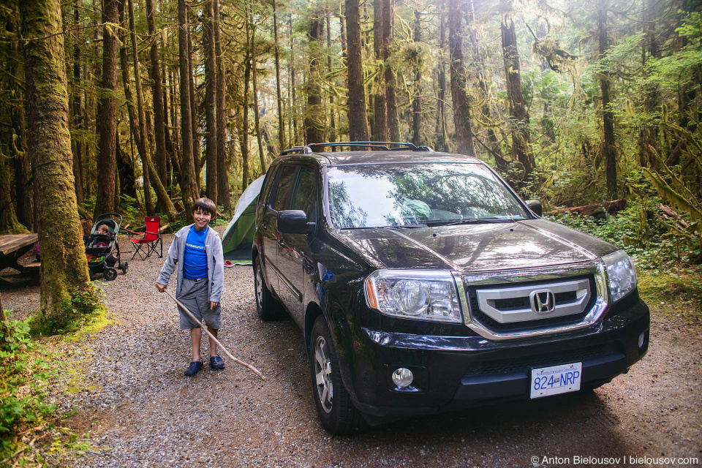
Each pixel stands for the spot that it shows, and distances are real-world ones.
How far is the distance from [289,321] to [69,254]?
113 inches

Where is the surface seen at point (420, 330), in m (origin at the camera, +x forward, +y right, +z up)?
(2.81, 0.41, -0.57)

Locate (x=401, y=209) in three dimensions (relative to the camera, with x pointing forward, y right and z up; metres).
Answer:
(4.05, 0.43, 0.21)

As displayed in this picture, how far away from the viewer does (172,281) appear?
365 inches

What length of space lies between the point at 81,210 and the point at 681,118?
1613cm

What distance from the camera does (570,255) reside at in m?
3.16

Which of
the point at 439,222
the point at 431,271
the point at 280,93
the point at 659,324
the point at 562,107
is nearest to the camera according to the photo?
the point at 431,271

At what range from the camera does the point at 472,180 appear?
4512 millimetres

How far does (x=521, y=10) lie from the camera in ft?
55.6

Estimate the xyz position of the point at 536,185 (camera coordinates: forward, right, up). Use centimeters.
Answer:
(1588, 623, 163)

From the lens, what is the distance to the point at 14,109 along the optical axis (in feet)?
45.8

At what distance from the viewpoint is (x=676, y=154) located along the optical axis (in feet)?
36.1

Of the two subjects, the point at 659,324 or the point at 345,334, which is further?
the point at 659,324

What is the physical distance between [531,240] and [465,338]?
3.64ft

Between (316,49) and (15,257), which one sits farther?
(316,49)

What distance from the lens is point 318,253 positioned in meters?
3.75

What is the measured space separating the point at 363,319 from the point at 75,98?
18250 millimetres

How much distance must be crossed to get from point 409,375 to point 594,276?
1.39 m

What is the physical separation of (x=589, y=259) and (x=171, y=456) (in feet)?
10.3

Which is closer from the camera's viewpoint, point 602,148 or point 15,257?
point 15,257

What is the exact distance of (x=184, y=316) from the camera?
479 cm

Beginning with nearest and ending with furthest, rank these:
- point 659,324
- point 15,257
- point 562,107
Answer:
1. point 659,324
2. point 15,257
3. point 562,107

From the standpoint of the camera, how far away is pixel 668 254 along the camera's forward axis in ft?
24.7
